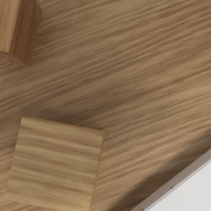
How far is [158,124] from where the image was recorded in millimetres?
188

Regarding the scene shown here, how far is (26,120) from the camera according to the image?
0.15 meters

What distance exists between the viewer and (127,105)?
190mm

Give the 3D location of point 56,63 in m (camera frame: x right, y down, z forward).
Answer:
(-0.034, -0.029, 0.194)

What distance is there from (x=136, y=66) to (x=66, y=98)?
0.05 metres

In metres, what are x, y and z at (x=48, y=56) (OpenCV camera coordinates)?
(-0.039, -0.034, 0.194)

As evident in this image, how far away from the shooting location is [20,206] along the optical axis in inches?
7.38

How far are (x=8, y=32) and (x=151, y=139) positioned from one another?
109 millimetres

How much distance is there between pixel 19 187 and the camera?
15.2 cm

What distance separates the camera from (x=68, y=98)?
192 millimetres

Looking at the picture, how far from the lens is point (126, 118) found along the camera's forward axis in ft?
0.62

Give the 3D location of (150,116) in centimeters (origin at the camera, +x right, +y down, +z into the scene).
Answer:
(3.0, 0.7, 18.9)

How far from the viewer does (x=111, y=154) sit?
7.39 inches

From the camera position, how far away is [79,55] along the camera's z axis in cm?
19.3
